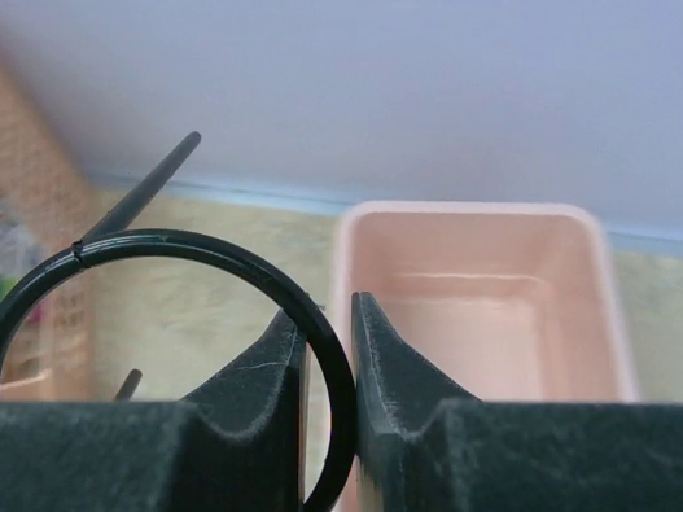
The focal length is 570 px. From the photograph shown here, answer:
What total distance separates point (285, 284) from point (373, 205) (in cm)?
36.1

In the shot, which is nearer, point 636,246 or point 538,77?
point 538,77

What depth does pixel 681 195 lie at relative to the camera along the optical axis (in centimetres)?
55.0

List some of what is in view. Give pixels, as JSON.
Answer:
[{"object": "black wire ring tripod", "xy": [167, 235]}]

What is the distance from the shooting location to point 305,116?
533 millimetres

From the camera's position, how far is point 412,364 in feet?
0.31

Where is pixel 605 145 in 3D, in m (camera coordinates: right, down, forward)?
(0.239, -0.100, 0.507)

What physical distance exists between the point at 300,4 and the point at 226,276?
0.30 metres

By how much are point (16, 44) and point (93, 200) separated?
20.2 cm

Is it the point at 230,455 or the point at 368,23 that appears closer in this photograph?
the point at 230,455

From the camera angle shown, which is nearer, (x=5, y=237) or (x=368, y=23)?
(x=368, y=23)

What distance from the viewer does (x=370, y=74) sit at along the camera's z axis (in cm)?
47.4

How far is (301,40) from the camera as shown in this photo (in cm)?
45.2

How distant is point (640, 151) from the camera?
1.655ft

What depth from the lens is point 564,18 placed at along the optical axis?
0.40 metres

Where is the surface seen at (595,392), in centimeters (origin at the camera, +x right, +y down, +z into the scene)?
(19.6, 10.5, 43.6)

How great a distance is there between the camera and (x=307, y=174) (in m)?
0.61

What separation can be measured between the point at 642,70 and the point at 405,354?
42.5 cm
